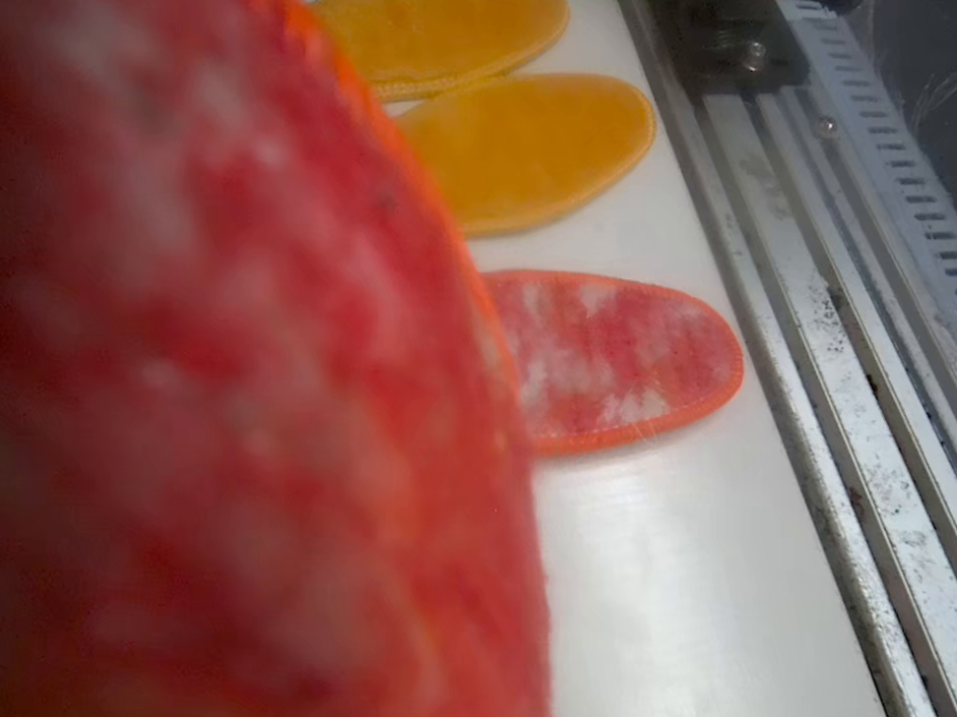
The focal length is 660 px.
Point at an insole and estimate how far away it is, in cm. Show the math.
Pixel: (628, 357)
Edges: (602, 277), (647, 437)
Apparent size = sqrt((647 - 602)^2 + (437 - 277)^2) = 166 px
Actual size: about 6.6 cm
Distance = focal length * actual size / apparent size = 660 * 6.6 / 166 = 26.2 cm
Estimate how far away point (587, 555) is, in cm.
22.2
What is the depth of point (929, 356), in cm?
28.1
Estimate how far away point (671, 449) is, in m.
0.24
